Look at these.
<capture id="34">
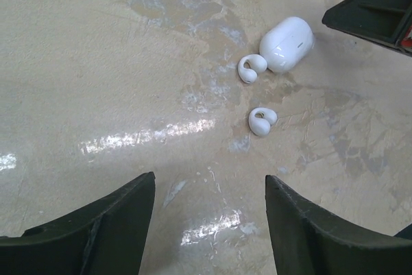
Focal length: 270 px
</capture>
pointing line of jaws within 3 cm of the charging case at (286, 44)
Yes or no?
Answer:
No
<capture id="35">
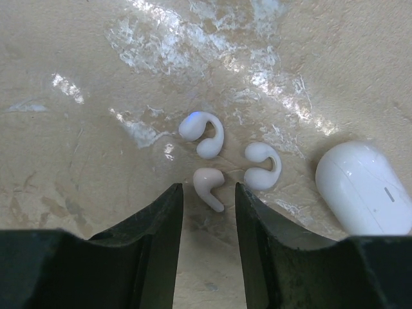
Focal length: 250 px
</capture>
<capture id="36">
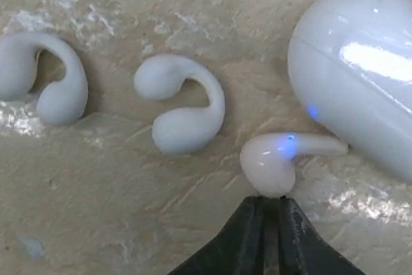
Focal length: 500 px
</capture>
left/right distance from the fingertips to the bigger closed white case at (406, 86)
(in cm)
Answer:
right by 3.4
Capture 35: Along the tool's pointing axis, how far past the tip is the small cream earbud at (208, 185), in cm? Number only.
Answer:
0.6
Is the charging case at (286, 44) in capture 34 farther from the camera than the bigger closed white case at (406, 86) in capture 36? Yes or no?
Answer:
Yes
